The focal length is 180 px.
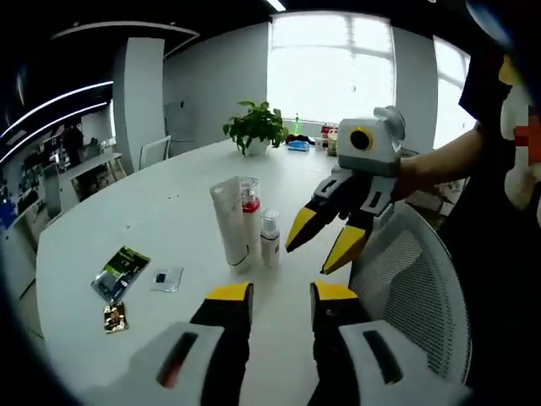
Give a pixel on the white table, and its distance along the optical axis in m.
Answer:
[127,220], 0.443 m

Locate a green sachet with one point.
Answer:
(121, 271)

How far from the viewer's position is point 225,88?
238.1cm

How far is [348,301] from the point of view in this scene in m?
0.07

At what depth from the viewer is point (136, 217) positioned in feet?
1.51

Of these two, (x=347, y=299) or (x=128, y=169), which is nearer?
(x=347, y=299)

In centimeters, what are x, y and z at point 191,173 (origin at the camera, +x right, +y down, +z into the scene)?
(-40.4, -14.1, 80.1)

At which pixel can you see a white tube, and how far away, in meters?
(230, 224), 0.262 meters

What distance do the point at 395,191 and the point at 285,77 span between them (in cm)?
259.7

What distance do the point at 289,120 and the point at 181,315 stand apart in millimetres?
2520

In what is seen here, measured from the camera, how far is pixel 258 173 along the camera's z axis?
0.80 m

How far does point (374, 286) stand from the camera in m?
0.27

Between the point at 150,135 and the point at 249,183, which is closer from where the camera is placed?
the point at 249,183

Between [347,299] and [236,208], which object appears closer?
[347,299]

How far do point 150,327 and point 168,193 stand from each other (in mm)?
536

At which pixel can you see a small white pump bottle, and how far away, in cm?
(270, 239), 29.6 cm

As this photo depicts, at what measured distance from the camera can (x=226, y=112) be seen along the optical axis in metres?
2.57

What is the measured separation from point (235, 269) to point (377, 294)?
0.882 feet

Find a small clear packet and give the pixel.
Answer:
(166, 279)

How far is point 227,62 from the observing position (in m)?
2.15

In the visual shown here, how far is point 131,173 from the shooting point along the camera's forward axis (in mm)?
2165

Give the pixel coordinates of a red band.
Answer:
(251, 205)

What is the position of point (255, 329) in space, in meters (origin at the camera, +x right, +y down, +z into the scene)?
(-0.028, 0.197, 0.225)
